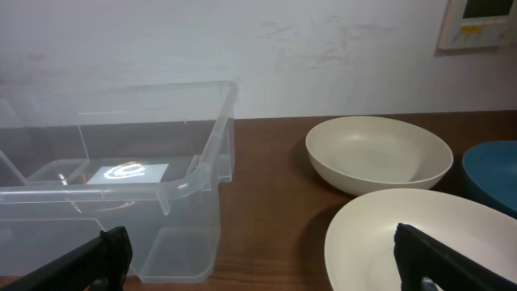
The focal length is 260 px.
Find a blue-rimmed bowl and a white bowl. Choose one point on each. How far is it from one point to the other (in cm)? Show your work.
Blue-rimmed bowl: at (490, 158), depth ~ 36.5 cm
White bowl: at (374, 153), depth ~ 44.9 cm
Offset in the image plane ~ 12.7 cm
Depth offset = 44.9 - 36.5 = 8.4 cm
Distance = sqrt(offset in the image plane**2 + depth offset**2) = sqrt(12.7**2 + 8.4**2) = 15.2 cm
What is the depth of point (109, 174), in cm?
45.0
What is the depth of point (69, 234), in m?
0.237
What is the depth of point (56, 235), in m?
0.241
